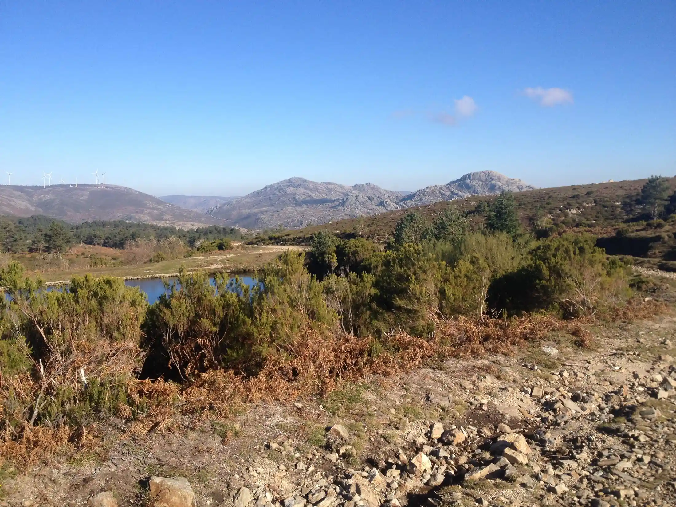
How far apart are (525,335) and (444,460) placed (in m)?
5.39

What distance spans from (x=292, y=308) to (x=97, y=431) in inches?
181

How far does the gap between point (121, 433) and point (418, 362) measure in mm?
5104

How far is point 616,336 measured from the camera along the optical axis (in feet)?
31.3

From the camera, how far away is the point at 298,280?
9.91 meters

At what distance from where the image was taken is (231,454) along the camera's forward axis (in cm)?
496

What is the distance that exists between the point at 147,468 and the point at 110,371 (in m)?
2.16

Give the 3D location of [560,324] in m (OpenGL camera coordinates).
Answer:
(5.53, -1.77, -10.10)

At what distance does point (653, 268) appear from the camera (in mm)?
22875

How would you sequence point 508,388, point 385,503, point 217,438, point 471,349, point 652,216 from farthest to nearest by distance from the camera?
point 652,216, point 471,349, point 508,388, point 217,438, point 385,503

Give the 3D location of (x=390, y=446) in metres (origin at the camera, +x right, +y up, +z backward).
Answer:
(0.70, -2.57, -5.43)

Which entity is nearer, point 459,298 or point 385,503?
point 385,503

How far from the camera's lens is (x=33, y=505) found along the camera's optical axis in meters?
3.91

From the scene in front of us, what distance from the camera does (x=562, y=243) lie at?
1302 cm

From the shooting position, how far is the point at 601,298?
38.2 feet

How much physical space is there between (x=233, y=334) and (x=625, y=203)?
65.6 metres

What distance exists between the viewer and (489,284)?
1259 cm

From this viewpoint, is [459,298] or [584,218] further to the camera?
[584,218]

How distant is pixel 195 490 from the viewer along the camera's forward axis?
4.30 m

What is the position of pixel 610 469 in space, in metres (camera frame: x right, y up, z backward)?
(3.19, -2.53, -4.77)

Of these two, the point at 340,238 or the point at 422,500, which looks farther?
the point at 340,238

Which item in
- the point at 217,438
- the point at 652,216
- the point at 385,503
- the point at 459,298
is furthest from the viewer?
the point at 652,216

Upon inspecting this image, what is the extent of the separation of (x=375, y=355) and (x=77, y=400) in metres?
4.95
